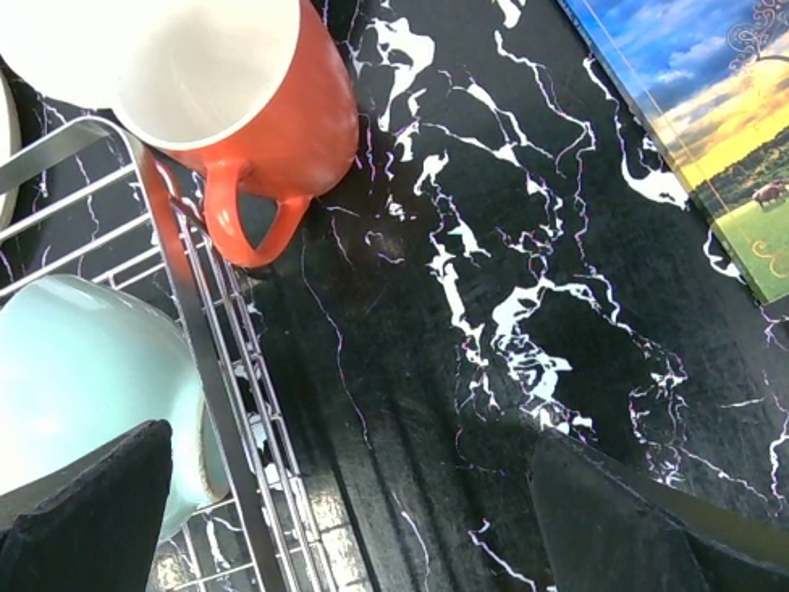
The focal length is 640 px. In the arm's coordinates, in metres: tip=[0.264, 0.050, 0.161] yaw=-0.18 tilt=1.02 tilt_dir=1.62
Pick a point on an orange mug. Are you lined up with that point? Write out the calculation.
Orange mug: at (219, 49)
Going straight down, the gripper lands at: (462, 436)
Error right in the image ≈ -0.081 m
Error up in the image ≈ 0.158 m
Image right, in the arm's axes = (cos(yaw), sin(yaw)) = (cos(-0.18), sin(-0.18)) = (0.984, -0.179)
Image up, in the arm's axes = (-sin(yaw), cos(yaw)) = (0.179, 0.984)
Move = error right × image right + error up × image up = -0.081 × (0.984, -0.179) + 0.158 × (0.179, 0.984) = (-0.051, 0.170) m
Target = tip + move = (0.264, 0.050) + (-0.051, 0.170) = (0.213, 0.220) m
Length of the move = √((-0.051)² + 0.170²) = 0.177 m
Lined up (within 0.02 m)? 0.177 ≥ 0.02, so no
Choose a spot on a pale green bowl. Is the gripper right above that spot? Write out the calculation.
Pale green bowl: at (73, 405)
Going straight down, the gripper lands at: (462, 436)
Error right in the image ≈ -0.099 m
Error up in the image ≈ 0.012 m
Image right, in the arm's axes = (cos(yaw), sin(yaw)) = (cos(-0.18), sin(-0.18)) = (0.984, -0.179)
Image up, in the arm's axes = (-sin(yaw), cos(yaw)) = (0.179, 0.984)
Move = error right × image right + error up × image up = -0.099 × (0.984, -0.179) + 0.012 × (0.179, 0.984) = (-0.095, 0.030) m
Target = tip + move = (0.264, 0.050) + (-0.095, 0.030) = (0.169, 0.080) m
Length of the move = √((-0.095)² + 0.030²) = 0.100 m
Lined up (within 0.02 m)? 0.100 ≥ 0.02, so no
